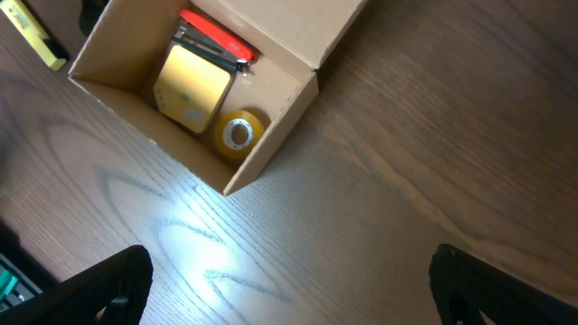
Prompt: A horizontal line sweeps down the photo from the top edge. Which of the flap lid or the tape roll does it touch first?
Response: the flap lid

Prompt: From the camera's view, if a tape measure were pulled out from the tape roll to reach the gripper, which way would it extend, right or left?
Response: right

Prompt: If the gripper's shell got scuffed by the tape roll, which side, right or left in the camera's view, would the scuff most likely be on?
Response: left

